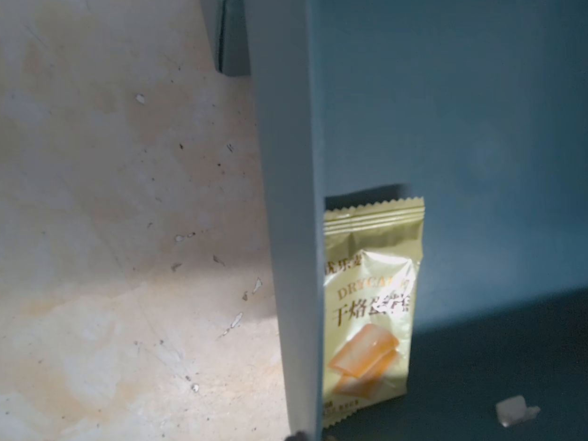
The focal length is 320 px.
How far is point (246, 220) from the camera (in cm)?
17.5
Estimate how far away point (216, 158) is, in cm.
16.6
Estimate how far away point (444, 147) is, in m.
0.116
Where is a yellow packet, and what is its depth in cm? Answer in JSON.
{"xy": [373, 235], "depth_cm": 9.9}
